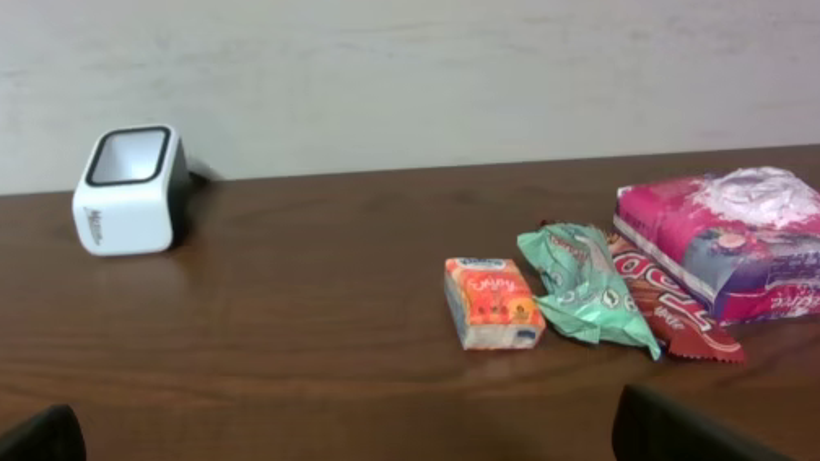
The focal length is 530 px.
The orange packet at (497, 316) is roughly 0.05 m across.
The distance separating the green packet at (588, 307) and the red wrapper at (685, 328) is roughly 0.06 m.
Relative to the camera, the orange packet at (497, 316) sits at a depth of 0.34 m.
